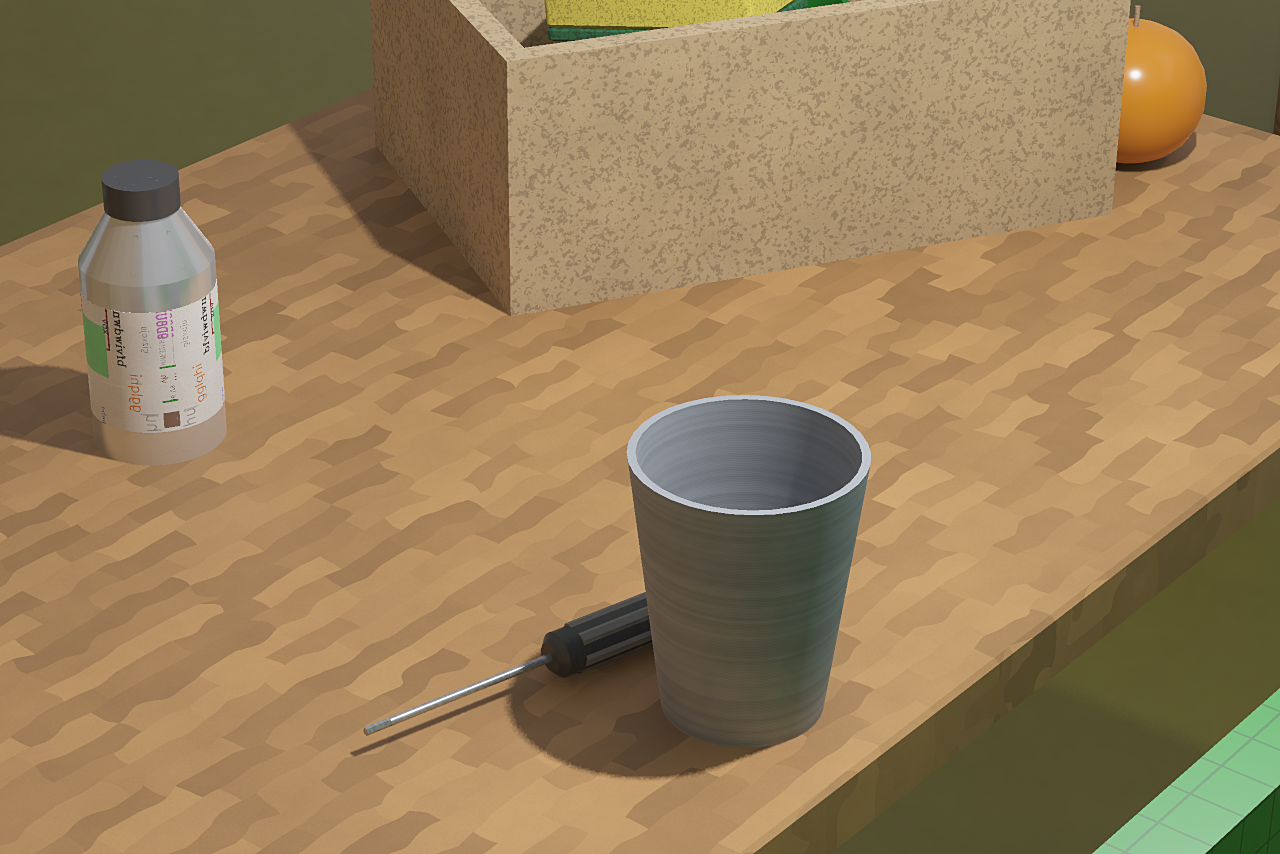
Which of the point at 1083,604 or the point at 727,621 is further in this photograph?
the point at 1083,604

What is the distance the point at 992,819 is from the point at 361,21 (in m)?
1.779

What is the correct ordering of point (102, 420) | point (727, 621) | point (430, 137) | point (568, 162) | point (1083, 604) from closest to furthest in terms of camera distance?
point (727, 621) < point (1083, 604) < point (102, 420) < point (568, 162) < point (430, 137)

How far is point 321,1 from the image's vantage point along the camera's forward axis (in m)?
3.867

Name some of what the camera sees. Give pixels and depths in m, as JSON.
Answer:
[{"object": "cup", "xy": [746, 569], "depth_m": 1.006}, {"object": "screwdriver", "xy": [564, 651], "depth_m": 1.079}]

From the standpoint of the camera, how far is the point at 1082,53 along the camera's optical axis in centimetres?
138.8

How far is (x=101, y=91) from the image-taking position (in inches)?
141.92

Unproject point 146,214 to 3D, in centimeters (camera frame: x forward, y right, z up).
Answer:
(118.1, -19.1, 8.2)

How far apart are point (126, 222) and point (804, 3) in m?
0.390

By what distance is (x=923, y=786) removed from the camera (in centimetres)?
238.8

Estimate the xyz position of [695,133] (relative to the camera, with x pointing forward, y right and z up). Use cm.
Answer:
(133.2, 2.4, 12.8)

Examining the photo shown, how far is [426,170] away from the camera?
1.425 meters

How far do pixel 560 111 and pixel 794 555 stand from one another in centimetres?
35.5

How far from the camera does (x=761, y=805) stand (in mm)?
1023

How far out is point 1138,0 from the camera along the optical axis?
12.760 ft

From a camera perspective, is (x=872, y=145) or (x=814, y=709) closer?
(x=814, y=709)

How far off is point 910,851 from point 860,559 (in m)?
1.190

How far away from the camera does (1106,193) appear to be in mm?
1430
